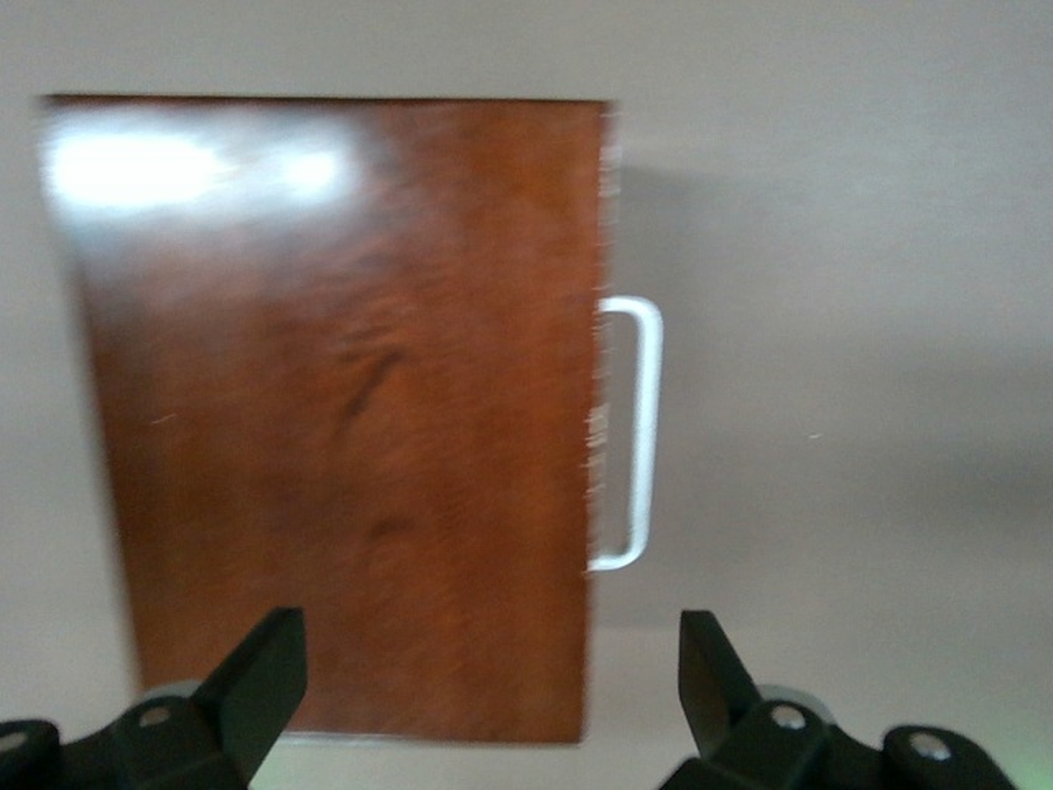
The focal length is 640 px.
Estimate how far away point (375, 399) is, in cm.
31.4
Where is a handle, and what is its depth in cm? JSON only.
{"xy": [645, 432], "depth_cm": 53.8}
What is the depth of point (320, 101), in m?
0.284
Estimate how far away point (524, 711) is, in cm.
35.7
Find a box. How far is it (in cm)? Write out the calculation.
Pixel: (347, 413)
Edge pixels: (317, 732), (326, 100)
Apparent size = sqrt((326 - 317)^2 + (732 - 100)^2) = 632 px
Physical size: about 33.4 cm
Distance = focal length * physical size / apparent size = 640 * 33.4 / 632 = 33.8 cm
